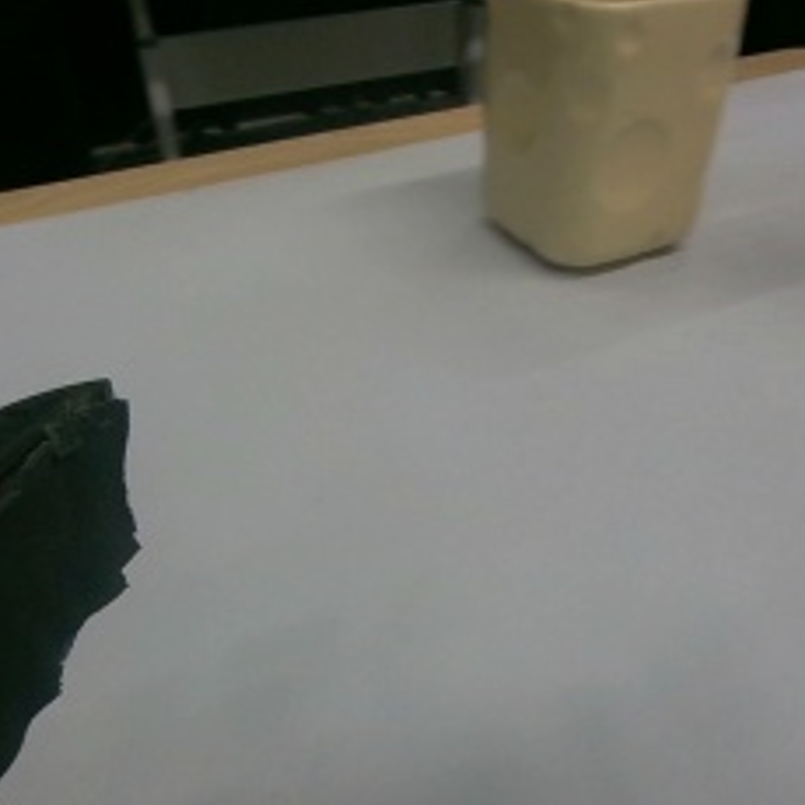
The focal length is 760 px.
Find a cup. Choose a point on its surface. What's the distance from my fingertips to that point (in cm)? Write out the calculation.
Where the fingertips would meet: pixel (491, 436), depth ≈ 11.4 cm
Cup: pixel (614, 36), depth ≈ 27.0 cm
Ahead = object depth - fingertip depth = 27.0 - 11.4 = 15.6 cm
Right of the fingertips ≈ 5.7 cm
Down from the fingertips ≈ -13.2 cm
Straight-line distance = √(ahead² + right² + down²) = √(15.6² + 5.7² + (-13.2)²) = 21.2 cm
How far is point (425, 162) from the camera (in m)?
0.43
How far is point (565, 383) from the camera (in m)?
0.27
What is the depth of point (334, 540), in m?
0.22
